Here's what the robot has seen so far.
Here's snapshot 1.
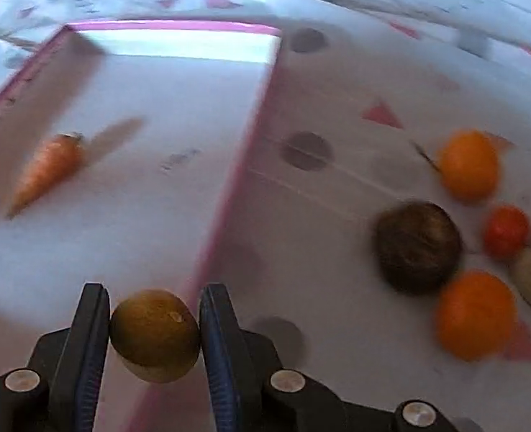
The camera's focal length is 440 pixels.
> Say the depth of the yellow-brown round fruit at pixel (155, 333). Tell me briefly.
Depth: 109 millimetres.
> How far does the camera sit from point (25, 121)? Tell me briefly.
Roughly 285 millimetres from the viewpoint.
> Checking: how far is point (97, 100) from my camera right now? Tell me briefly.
Approximately 296 millimetres.
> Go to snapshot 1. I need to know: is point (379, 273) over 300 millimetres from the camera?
no
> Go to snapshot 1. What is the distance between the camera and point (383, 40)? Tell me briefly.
Roughly 319 millimetres.
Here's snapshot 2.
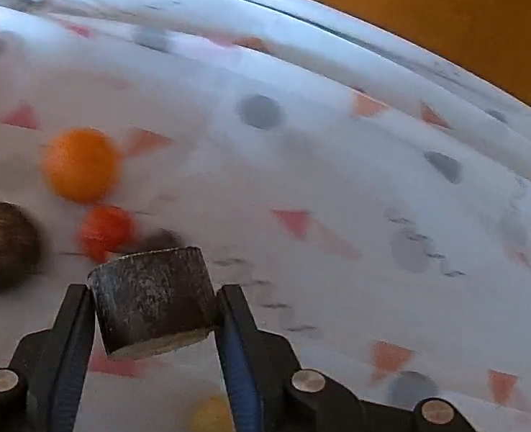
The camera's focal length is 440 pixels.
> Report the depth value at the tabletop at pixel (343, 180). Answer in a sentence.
The camera is 287 millimetres from the tabletop at pixel (343, 180).
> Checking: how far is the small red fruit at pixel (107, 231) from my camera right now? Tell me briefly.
About 198 millimetres from the camera.
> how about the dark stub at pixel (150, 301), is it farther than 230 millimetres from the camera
no
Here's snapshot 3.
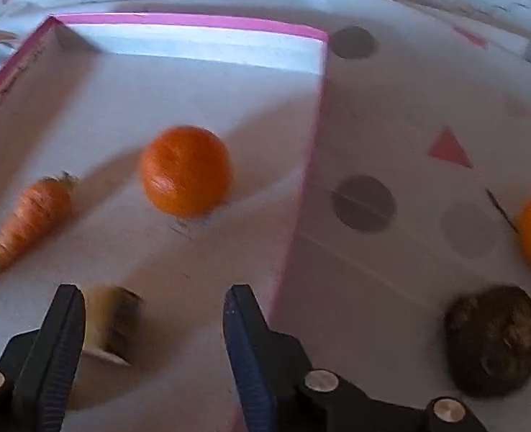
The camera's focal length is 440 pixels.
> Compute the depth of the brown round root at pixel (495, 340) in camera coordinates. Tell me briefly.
Somewhere near 151 millimetres.
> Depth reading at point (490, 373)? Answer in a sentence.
It's about 148 millimetres away.
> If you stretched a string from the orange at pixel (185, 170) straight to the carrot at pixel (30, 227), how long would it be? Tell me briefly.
~78 millimetres
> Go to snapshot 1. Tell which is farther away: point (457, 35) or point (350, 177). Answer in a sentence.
Point (457, 35) is farther.
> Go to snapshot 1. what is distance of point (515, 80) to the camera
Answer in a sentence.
It's about 297 millimetres away.
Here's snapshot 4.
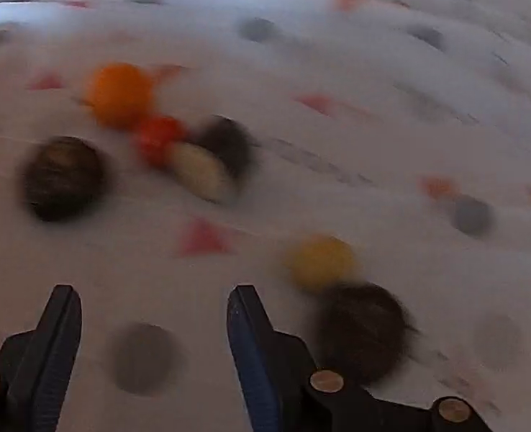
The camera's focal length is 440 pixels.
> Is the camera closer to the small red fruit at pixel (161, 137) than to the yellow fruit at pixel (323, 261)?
no
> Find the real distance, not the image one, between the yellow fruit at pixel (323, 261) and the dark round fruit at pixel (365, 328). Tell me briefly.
Around 36 millimetres.
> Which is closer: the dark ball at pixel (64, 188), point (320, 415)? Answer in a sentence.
It's point (320, 415).
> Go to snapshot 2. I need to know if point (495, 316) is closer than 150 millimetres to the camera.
no
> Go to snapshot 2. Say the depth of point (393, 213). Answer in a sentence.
That's 284 millimetres.
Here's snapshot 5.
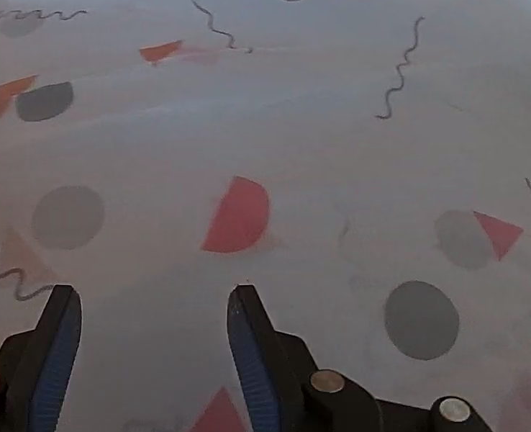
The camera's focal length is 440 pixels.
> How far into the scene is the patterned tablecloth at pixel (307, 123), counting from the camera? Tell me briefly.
204 millimetres.
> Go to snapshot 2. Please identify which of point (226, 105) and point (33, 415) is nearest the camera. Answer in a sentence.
Point (33, 415) sits closer.
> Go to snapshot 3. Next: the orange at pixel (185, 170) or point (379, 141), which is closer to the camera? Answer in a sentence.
The nearer one is the orange at pixel (185, 170).
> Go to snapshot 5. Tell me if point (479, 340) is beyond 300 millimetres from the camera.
no
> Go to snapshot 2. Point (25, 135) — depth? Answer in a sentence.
Its depth is about 242 millimetres.
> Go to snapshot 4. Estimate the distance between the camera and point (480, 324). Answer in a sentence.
The camera is 195 millimetres from point (480, 324).
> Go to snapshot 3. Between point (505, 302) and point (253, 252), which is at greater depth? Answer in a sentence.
That would be point (253, 252).
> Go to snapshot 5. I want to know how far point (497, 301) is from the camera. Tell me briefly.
Around 162 millimetres.
